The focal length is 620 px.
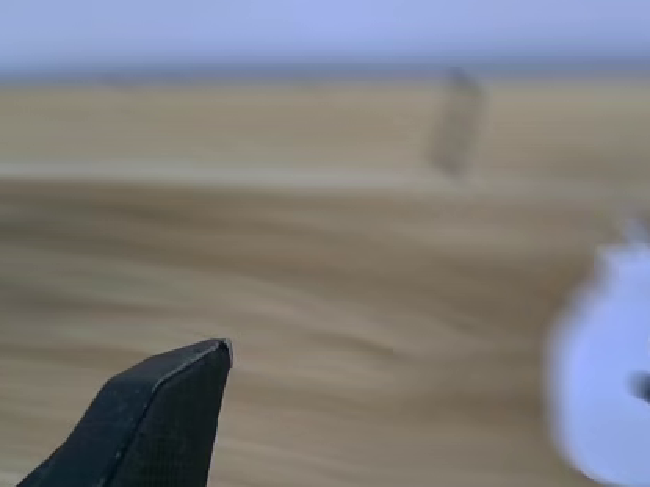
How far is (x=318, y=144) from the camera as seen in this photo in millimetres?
269

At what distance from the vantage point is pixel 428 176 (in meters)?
0.248

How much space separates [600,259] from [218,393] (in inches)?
6.47

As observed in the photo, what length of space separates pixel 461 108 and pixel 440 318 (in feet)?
0.305

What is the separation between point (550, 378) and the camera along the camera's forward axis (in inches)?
7.79

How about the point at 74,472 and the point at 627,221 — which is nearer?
the point at 74,472

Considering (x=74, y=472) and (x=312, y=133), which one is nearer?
(x=74, y=472)

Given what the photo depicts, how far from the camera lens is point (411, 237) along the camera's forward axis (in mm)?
240

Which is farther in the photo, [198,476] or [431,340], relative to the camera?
[431,340]

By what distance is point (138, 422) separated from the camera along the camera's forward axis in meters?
0.069

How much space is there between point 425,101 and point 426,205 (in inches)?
1.99

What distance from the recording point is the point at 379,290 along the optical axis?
0.767ft

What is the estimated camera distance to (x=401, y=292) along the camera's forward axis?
0.757 ft

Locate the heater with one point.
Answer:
(636, 381)

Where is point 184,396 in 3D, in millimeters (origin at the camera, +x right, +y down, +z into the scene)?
(-19, 21, 83)

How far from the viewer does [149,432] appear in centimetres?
7.0

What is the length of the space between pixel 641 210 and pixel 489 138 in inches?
2.62

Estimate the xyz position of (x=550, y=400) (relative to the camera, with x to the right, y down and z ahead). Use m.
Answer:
(0.075, 0.053, 0.194)
